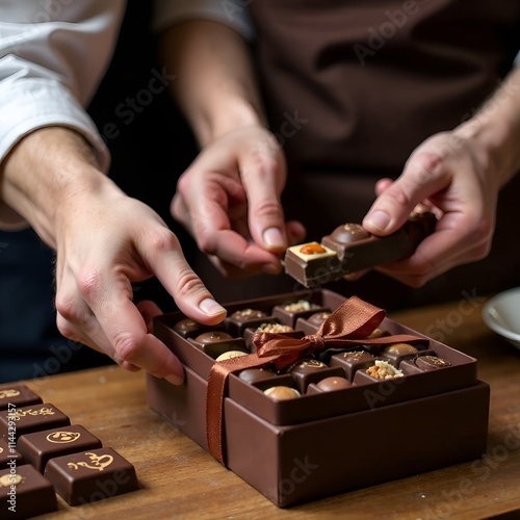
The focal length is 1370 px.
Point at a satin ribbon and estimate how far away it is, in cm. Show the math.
Pixel: (293, 351)
Edges: (206, 405), (381, 309)
Size in pixels = √((381 - 206)² + (405 - 309)²) = 200 px
Actual size ≈ 12.9 cm
Distance from the camera = focal length × actual size / size in pixels = 1370 × 12.9 / 200 = 88.4 cm
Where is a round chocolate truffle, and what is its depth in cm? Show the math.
Pixel: (349, 233)
Edges: (331, 235), (369, 233)
Size in pixels = √((369 - 331)² + (235 - 233)²) = 38 px
Actual size ≈ 2.8 cm
Distance from the camera = focal length × actual size / size in pixels = 1370 × 2.8 / 38 = 100.9 cm
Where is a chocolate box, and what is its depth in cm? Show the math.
Pixel: (325, 417)
Edges: (147, 389), (487, 417)
Size in pixels = √((487 - 147)² + (417 - 389)²) = 341 px
Actual size ≈ 21.2 cm
Distance from the camera = focal length × actual size / size in pixels = 1370 × 21.2 / 341 = 85.2 cm
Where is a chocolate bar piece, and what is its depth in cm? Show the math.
Pixel: (355, 250)
Edges: (285, 270), (434, 226)
Size in pixels = √((434 - 285)² + (270 - 226)²) = 155 px
Actual size ≈ 11.1 cm
Distance from the camera = focal length × actual size / size in pixels = 1370 × 11.1 / 155 = 98.1 cm
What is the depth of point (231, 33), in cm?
121.2
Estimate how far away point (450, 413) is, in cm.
86.7
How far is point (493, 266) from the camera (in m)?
1.26
